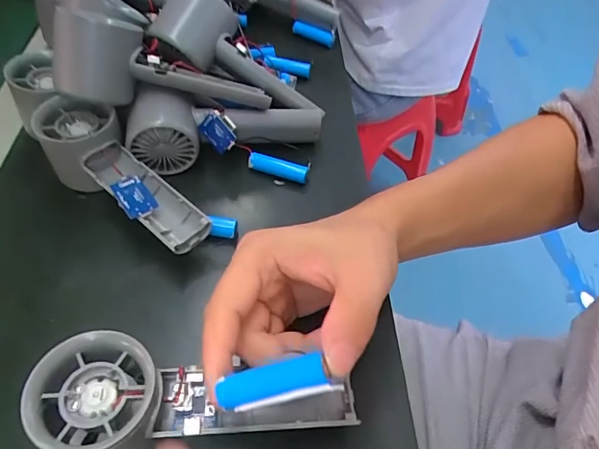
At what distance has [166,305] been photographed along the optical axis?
0.996ft

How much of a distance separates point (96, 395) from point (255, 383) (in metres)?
0.083

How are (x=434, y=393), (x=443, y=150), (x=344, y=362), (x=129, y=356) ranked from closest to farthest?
1. (x=344, y=362)
2. (x=129, y=356)
3. (x=434, y=393)
4. (x=443, y=150)

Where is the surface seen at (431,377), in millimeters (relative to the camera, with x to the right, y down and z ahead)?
(126, 147, 428)

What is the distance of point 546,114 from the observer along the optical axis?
1.155 ft

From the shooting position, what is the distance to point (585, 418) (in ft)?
0.836

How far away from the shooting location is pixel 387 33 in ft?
2.329

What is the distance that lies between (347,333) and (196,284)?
5.84 inches

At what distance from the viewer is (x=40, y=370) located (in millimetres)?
209

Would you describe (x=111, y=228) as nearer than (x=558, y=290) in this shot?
Yes

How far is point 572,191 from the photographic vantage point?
0.344 metres

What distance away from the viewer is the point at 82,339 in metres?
0.222

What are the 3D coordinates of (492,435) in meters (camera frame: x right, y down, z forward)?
(0.153, 0.167, 0.356)

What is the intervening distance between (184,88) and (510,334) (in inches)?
43.13

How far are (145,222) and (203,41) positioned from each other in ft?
0.667

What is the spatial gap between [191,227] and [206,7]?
0.186 m

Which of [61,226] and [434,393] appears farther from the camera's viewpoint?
[434,393]

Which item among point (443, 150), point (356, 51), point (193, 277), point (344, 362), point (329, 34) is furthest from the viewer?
point (443, 150)

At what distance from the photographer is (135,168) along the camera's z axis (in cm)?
33.5

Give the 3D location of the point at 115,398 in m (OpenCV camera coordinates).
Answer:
(-0.090, 0.085, 0.220)

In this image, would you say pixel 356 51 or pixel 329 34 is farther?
pixel 356 51

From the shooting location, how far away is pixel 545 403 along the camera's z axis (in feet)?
1.125

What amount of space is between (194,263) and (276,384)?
153 mm
